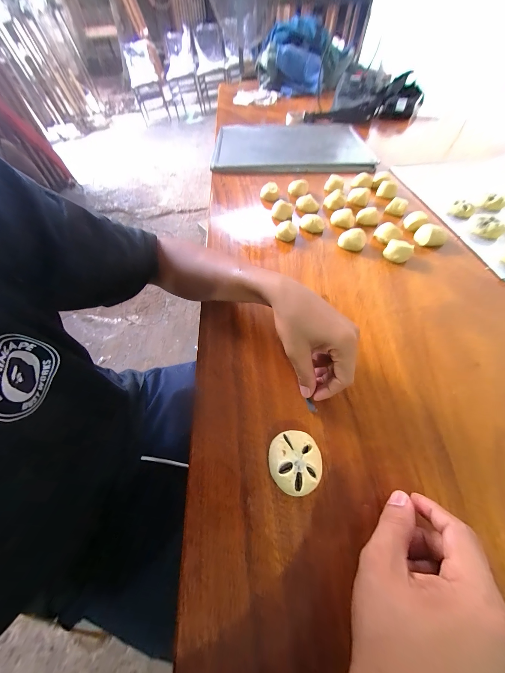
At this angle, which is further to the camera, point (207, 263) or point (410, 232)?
point (410, 232)

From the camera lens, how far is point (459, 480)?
21.7 centimetres

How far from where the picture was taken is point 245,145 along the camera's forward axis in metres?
0.750

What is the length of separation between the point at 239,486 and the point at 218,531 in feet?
0.124

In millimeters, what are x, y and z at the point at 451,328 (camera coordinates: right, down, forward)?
(277, -11, 300)

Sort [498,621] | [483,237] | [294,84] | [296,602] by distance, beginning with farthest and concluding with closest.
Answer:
1. [294,84]
2. [483,237]
3. [296,602]
4. [498,621]

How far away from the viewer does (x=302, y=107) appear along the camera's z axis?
0.950m

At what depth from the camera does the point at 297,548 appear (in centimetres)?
18.9

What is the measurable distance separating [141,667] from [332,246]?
119.8 centimetres

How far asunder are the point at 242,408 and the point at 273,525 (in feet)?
0.358

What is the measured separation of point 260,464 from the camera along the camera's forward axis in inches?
8.72

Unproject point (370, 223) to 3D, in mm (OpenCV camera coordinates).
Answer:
(246, -235, 448)

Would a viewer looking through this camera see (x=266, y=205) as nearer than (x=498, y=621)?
No

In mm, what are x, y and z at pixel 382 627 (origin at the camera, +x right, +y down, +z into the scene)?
(78, 174, 129)

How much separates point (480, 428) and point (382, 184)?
20.69 inches

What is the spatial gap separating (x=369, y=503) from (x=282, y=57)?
5.660 ft

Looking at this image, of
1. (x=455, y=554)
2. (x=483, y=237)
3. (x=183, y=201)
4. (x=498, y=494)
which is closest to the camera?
(x=455, y=554)

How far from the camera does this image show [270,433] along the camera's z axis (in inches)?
9.39

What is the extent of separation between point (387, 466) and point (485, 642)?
0.115m

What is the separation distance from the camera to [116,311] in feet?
4.388

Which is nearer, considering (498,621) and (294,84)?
(498,621)

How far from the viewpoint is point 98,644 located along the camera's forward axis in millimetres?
621

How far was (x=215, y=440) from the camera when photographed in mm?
235
